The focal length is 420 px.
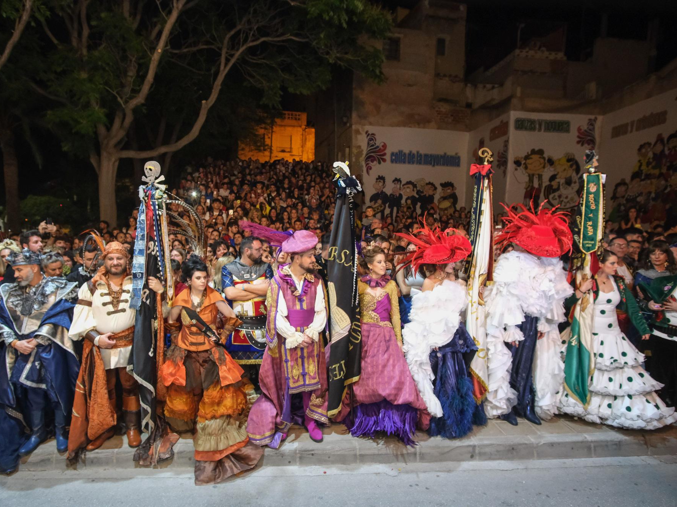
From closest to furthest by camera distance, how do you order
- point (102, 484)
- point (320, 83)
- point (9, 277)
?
1. point (102, 484)
2. point (9, 277)
3. point (320, 83)

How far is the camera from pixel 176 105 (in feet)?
47.5

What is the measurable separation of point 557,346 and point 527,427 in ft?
2.96

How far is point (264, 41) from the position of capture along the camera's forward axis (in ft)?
47.6

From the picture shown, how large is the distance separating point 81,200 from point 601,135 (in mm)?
23160

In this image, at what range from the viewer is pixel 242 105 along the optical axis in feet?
57.0

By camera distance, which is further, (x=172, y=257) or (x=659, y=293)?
(x=172, y=257)

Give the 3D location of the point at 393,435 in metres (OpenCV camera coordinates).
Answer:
(0.53, 1.77, 4.06)

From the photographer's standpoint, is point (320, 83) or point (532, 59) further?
point (532, 59)

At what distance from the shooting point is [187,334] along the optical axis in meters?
3.83

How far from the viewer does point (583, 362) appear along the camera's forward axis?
4.37 m

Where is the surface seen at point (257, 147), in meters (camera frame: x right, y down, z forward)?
(-4.02, -5.28, 20.65)

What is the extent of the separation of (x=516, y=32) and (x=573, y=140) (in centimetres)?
1029

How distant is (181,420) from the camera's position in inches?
154

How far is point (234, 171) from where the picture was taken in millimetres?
16148

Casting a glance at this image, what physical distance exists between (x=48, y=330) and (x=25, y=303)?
0.36 meters

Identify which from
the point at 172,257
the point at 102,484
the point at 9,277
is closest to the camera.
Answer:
the point at 102,484

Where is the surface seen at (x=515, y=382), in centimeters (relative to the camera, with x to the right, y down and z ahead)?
(188, 137, 448)

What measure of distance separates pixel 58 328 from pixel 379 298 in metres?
2.96

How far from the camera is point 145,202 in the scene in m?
3.68

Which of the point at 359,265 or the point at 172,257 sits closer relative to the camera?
the point at 359,265

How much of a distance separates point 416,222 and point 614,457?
9.41 metres

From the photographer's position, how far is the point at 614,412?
4270 mm
